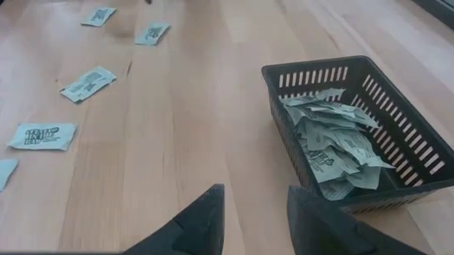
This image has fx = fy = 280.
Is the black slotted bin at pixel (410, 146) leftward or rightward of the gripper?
right
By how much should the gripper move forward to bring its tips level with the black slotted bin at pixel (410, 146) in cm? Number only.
12.6
